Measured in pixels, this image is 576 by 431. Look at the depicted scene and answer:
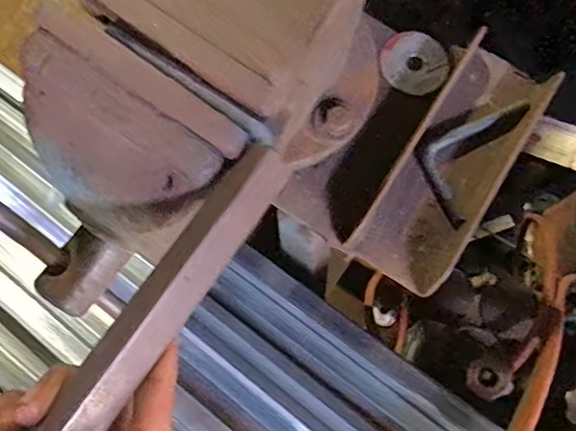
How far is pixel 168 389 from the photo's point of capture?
0.244 m

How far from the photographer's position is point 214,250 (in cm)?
25.2

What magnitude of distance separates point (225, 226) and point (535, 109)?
348 mm

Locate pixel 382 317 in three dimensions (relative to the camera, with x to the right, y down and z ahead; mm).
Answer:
(194, 210, 1123)

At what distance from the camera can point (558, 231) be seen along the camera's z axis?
3.305 feet

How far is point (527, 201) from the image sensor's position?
116.8cm

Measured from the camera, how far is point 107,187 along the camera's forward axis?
11.66 inches

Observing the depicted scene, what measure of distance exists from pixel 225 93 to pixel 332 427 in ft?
1.119

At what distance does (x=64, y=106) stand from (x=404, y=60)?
13.08 inches

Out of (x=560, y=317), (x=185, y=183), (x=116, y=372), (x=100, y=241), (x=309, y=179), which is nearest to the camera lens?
(x=116, y=372)

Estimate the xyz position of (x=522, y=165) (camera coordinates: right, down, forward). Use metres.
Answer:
(0.498, -0.106, 1.159)

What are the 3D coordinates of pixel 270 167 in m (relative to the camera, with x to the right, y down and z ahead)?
(-0.008, -0.023, 0.262)

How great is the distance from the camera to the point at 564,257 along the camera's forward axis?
978 millimetres

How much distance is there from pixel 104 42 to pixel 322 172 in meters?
0.243

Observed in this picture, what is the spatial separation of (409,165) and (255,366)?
23.1cm

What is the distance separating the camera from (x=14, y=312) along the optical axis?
22.12 inches

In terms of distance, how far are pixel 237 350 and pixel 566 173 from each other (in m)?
0.889

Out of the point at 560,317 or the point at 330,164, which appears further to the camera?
the point at 560,317

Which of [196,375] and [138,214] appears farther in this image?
[196,375]

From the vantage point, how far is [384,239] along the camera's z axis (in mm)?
457

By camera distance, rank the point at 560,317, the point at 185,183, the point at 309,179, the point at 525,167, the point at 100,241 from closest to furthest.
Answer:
the point at 185,183
the point at 100,241
the point at 309,179
the point at 560,317
the point at 525,167

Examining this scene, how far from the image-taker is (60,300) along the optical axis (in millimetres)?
350

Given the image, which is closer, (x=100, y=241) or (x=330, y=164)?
(x=100, y=241)
